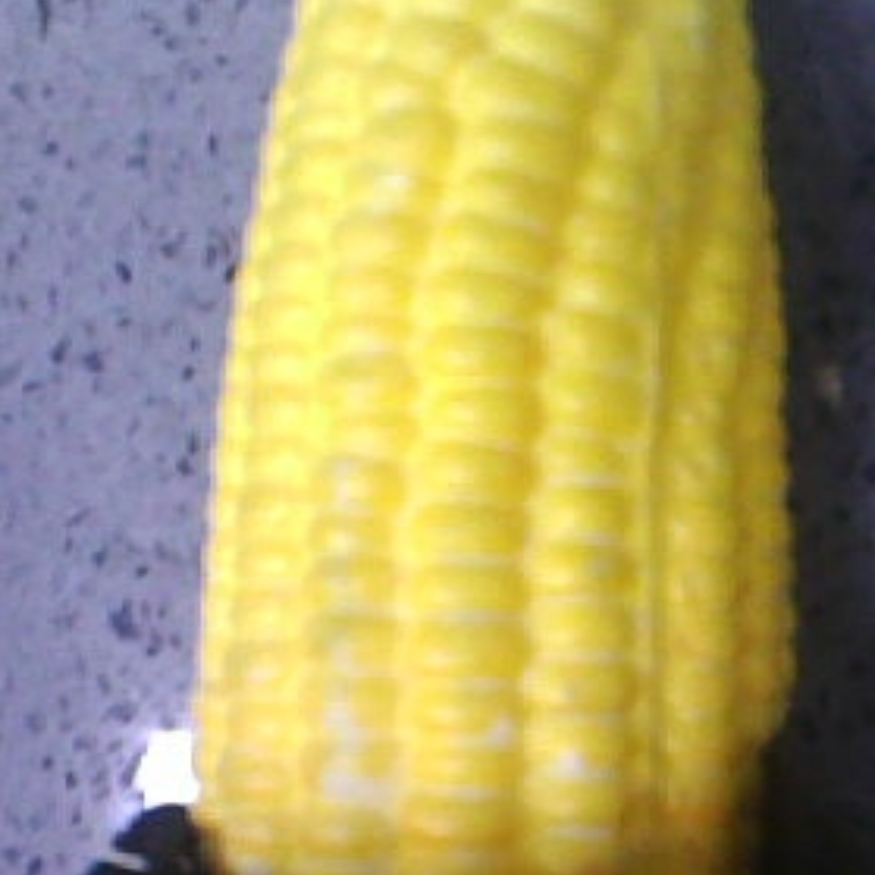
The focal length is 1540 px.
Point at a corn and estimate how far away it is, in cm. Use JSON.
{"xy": [497, 622], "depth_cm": 9.5}
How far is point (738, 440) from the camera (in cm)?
10.6
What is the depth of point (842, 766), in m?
0.142
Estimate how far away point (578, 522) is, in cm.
9.7
